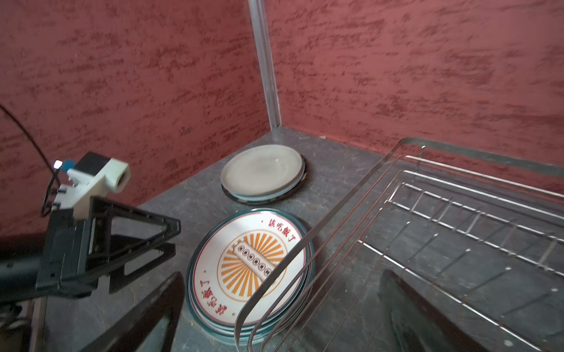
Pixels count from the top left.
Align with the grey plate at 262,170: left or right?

left

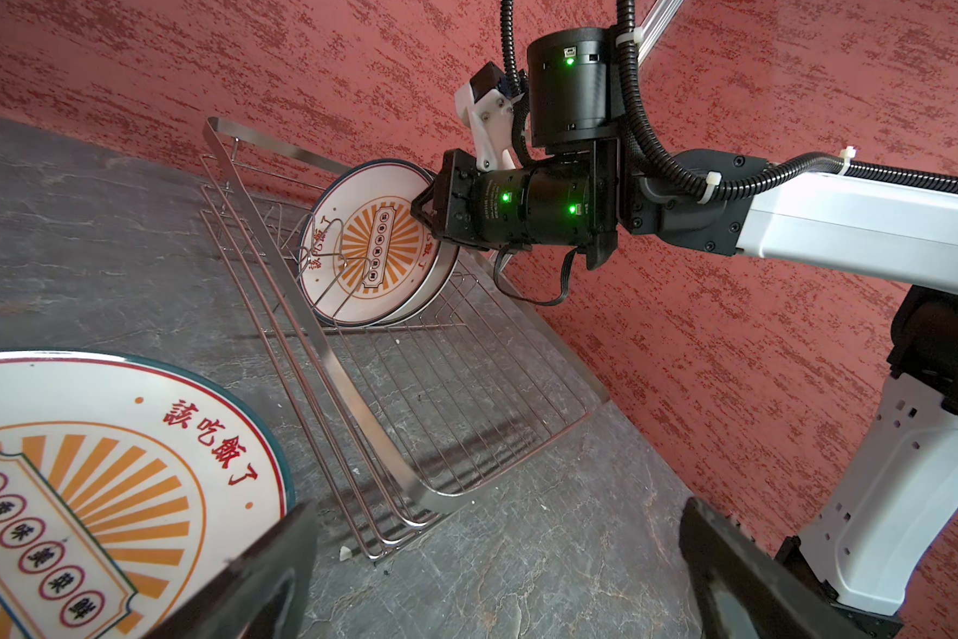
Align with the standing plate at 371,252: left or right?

left

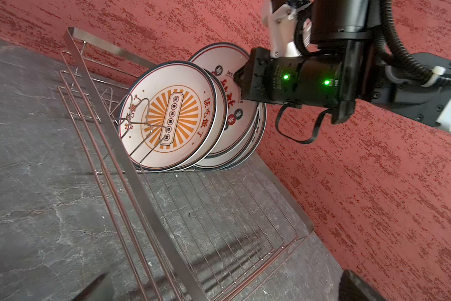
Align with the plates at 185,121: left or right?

left

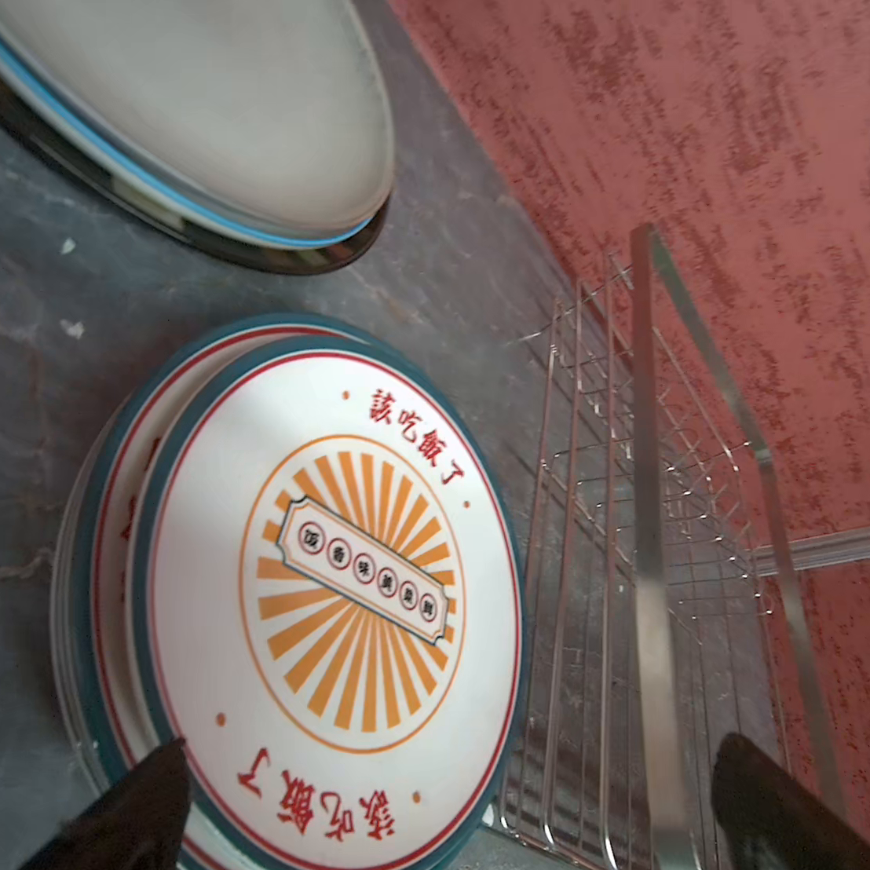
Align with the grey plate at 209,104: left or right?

left

